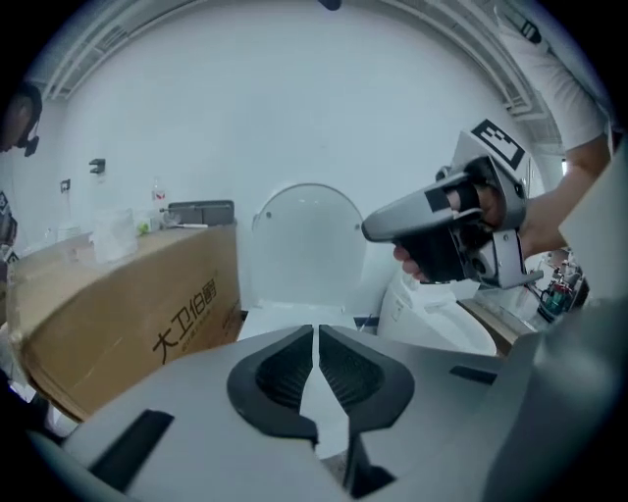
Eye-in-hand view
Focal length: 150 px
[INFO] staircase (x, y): staircase not found
[INFO] raised lid (x, y): 309,239
